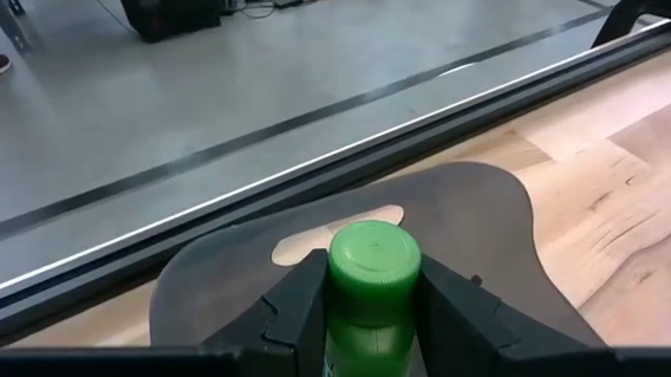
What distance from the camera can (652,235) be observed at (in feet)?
0.749

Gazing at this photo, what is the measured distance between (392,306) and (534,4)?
2990 millimetres

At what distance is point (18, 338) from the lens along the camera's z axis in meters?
0.184

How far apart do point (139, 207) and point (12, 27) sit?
1774mm

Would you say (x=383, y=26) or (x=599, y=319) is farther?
(x=383, y=26)

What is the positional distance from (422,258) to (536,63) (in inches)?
89.48

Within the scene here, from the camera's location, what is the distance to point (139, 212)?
1.350 metres

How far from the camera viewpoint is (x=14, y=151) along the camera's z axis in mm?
1594

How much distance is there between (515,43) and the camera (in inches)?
85.04

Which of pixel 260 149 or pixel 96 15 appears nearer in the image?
pixel 260 149

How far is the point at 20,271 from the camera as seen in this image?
1.187 meters

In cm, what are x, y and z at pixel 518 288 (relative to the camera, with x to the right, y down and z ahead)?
(8.1, 4.5, 16.8)

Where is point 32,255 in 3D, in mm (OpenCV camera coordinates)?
(-990, 220, 1226)

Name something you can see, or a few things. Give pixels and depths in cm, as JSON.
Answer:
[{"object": "cap", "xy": [373, 259], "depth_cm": 9.2}, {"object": "bright green bottle", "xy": [371, 338], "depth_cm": 9.4}]

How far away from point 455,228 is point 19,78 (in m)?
2.584

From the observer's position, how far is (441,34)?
2.245 meters

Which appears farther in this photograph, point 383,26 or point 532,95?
point 383,26

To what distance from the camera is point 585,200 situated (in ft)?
0.815
